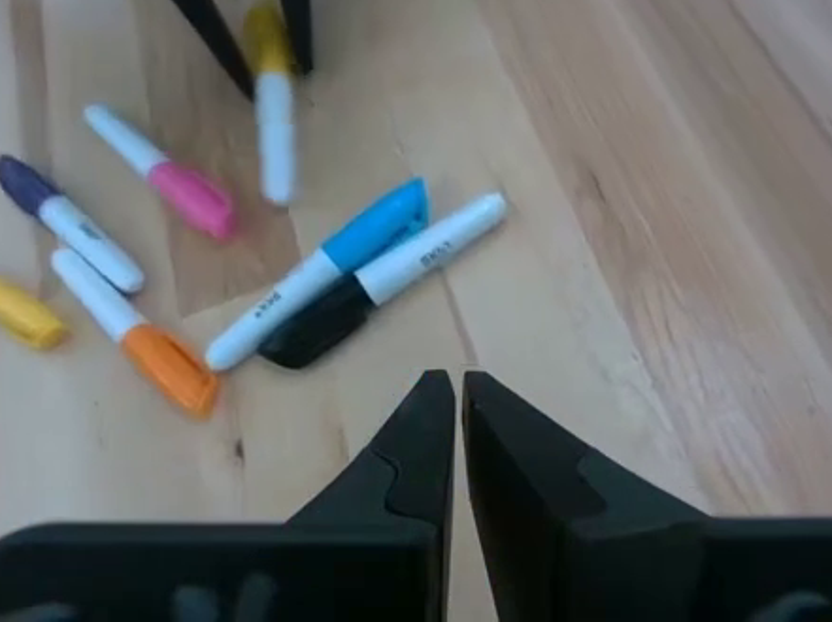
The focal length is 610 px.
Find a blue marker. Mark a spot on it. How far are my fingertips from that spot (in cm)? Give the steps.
Where the fingertips would meet: at (455, 389), depth ≈ 10.9 cm
Blue marker: at (391, 219), depth ≈ 19.1 cm
Forward = object depth − fingertip depth = 19.1 − 10.9 = 8.2 cm
Right of the fingertips ≈ -1.2 cm
Down from the fingertips ≈ -3.9 cm
Straight-line distance = √(forward² + right² + down²) = √(8.2² + (-1.2)² + (-3.9)²) = 9.2 cm
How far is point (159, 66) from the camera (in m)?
0.249
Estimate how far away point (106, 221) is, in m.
0.228
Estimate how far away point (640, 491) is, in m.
0.064
